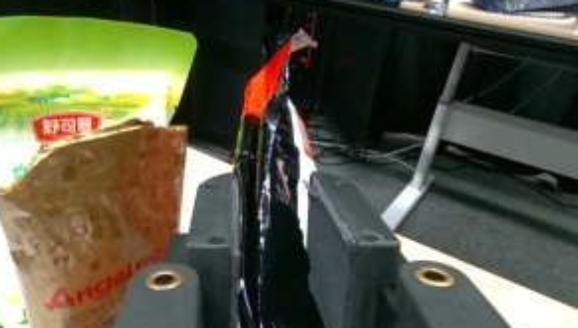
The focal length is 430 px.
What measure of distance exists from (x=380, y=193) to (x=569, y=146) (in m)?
0.613

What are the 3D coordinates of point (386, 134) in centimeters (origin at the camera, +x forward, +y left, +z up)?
(213.5, -45.4, 14.0)

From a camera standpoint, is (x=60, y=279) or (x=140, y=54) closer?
(x=60, y=279)

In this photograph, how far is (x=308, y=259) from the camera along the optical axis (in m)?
0.104

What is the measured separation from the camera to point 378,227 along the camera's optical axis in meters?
0.083

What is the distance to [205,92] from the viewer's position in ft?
5.521

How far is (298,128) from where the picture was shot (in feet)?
0.382

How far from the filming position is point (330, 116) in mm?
1989

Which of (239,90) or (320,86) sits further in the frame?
(320,86)

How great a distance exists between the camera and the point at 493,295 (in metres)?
0.406

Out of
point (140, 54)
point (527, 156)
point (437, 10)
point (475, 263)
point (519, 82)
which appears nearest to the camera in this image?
point (140, 54)

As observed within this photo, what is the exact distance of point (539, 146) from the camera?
1.547 m

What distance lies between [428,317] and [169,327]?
0.036 m

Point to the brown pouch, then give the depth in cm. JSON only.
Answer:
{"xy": [94, 239], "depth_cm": 18.1}

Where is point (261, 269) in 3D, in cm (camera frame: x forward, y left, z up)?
(9.9, 0.7, -2.4)

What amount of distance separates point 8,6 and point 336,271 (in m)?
1.368

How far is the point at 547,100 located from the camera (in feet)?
5.781
